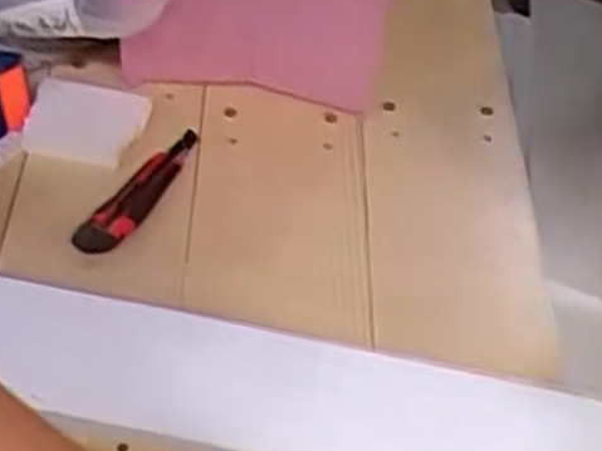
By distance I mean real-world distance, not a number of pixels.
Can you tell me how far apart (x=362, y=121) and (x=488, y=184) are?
0.141 meters

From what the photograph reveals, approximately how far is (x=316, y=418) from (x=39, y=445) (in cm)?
45.0

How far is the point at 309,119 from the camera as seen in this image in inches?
38.93

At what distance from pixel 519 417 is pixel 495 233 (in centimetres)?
24.1

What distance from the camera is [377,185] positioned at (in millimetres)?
993

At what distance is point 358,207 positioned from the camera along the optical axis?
0.941m

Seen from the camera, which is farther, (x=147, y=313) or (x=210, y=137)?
(x=210, y=137)

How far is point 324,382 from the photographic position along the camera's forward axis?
77.3 centimetres

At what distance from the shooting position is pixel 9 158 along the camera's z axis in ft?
3.007

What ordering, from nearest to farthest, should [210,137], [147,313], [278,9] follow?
[147,313] < [278,9] < [210,137]

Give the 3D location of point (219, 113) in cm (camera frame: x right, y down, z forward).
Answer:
(-8.3, -11.4, 99.9)

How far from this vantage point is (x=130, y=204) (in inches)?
35.79

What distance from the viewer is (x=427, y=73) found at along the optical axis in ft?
3.299

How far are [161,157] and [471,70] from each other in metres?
0.336

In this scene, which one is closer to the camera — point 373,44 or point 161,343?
point 161,343

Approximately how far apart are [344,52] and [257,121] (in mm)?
121

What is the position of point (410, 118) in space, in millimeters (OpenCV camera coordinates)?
(111, -108, 995)

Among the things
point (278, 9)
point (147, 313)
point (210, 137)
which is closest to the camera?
point (147, 313)

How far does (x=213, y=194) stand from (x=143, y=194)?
0.064 metres

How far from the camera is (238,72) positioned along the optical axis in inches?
37.94

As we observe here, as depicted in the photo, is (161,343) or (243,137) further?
(243,137)

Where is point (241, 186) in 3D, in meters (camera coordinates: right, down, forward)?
(-0.056, -0.037, 0.932)

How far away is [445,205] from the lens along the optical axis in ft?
3.222
